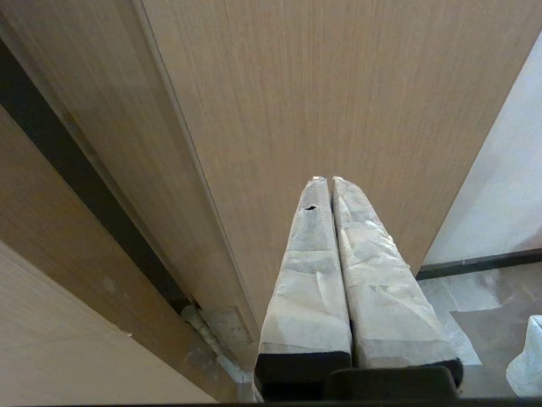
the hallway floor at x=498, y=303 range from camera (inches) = 29.3
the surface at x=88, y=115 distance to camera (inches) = 9.6
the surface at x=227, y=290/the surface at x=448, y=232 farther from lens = surface at x=448, y=232
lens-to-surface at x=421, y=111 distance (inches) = 8.8
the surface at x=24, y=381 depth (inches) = 15.4
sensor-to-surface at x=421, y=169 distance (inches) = 10.7
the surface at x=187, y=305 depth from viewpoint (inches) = 19.0
